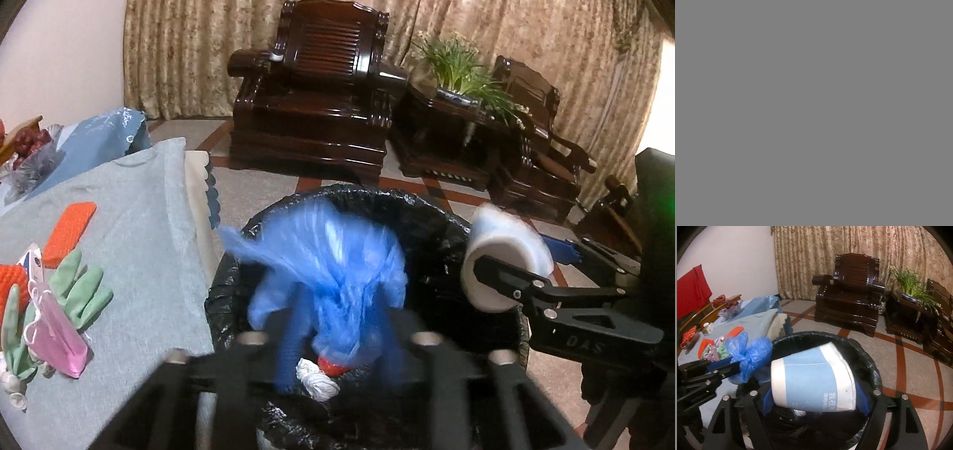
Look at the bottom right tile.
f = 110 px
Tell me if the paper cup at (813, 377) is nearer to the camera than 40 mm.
No
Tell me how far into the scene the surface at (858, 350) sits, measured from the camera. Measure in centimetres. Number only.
25.7
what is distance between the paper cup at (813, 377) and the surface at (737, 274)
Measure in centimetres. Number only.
231.9
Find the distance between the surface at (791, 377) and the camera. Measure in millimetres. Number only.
84
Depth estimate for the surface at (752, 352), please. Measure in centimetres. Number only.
14.4
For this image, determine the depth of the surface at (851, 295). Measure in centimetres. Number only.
126.5
